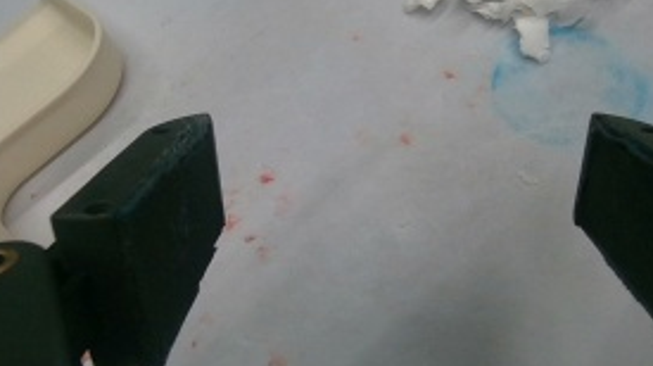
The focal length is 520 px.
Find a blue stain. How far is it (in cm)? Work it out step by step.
Location: (549, 93)
Edge pixels: (495, 101), (637, 69)
Span in the image = √((637 − 495)² + (101 − 69)²) = 146 px
Actual span ≈ 4.4 cm
Distance = focal length × actual span / span in the image = 520 × 4.4 / 146 = 15.7 cm
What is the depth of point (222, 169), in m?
0.17
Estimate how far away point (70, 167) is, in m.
0.18
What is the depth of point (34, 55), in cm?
22.7
